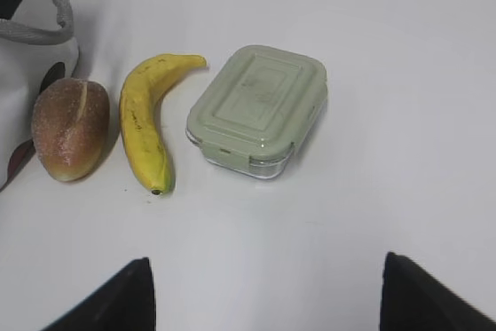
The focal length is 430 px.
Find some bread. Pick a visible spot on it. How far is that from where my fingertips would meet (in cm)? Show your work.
Where the fingertips would meet: pixel (267, 288), depth ≈ 12.1 cm
Bread: pixel (71, 111), depth ≈ 39.7 cm
Ahead = object depth - fingertip depth = 39.7 - 12.1 = 27.6 cm
Right of the fingertips ≈ -18.0 cm
Down from the fingertips ≈ -10.3 cm
Straight-line distance = √(ahead² + right² + down²) = √(27.6² + (-18.0)² + (-10.3)²) = 34.5 cm
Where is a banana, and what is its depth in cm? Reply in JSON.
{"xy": [150, 80], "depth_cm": 45.6}
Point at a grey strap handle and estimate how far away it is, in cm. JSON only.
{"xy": [4, 28], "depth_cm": 35.0}
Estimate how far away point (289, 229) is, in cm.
38.8
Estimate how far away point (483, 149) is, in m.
0.434
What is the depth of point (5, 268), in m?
0.372
